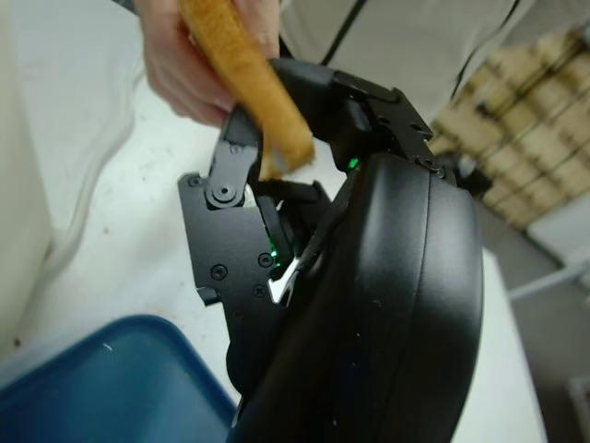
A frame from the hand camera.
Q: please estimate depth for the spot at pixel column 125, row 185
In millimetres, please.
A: about 253 millimetres
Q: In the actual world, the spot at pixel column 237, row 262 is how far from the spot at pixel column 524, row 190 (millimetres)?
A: about 4062 millimetres
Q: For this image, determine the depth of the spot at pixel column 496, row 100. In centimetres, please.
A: about 266.0 centimetres
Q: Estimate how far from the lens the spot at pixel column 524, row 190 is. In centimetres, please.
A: about 310.5 centimetres
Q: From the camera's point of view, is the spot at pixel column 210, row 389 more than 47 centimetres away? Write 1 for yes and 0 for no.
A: 0
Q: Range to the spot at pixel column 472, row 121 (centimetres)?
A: about 279.2 centimetres
